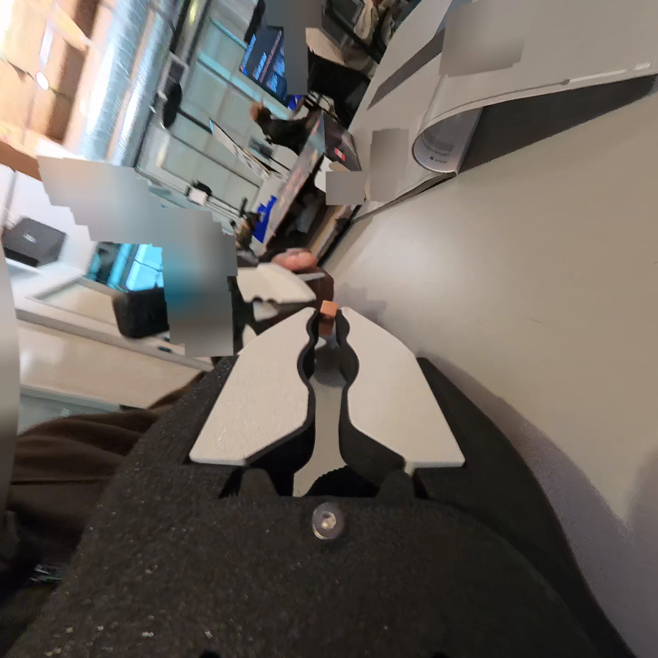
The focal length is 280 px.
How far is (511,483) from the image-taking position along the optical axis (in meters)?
0.060

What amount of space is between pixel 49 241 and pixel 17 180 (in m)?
0.671

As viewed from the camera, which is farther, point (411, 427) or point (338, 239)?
point (338, 239)

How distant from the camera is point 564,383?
0.124 m

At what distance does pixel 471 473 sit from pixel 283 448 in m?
0.044

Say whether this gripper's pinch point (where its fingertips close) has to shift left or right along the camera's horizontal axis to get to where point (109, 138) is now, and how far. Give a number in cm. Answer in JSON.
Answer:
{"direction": "left", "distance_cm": 302.6}

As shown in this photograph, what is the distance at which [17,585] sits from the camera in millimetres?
217

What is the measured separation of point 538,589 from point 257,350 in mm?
86

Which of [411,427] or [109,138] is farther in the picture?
[109,138]

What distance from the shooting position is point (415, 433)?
0.231ft

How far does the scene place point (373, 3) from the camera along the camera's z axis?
1553 millimetres

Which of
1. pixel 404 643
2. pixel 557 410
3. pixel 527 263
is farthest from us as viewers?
pixel 527 263

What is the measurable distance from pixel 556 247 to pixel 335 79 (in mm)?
2368

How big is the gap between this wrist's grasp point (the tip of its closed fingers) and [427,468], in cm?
9.4

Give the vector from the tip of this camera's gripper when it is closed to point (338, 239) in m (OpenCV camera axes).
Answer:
(0.015, -0.137, 0.302)

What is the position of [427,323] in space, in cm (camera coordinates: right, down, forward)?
(7.5, -0.4, 21.0)

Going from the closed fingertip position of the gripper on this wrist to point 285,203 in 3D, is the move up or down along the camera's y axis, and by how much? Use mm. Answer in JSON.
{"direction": "up", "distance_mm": 239}

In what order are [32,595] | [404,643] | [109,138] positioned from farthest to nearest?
[109,138] → [32,595] → [404,643]

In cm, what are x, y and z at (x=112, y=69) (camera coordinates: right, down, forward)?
(-263.6, -315.7, 335.7)

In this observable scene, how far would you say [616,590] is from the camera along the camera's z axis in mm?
92

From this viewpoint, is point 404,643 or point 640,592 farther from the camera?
point 640,592

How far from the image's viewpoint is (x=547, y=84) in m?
0.153

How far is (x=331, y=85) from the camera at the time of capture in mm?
1929

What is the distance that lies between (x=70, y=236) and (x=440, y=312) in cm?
496.3

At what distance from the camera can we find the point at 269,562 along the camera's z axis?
0.147ft

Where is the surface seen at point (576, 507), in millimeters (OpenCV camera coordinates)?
(96, 69, 107)

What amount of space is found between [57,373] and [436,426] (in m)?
3.228
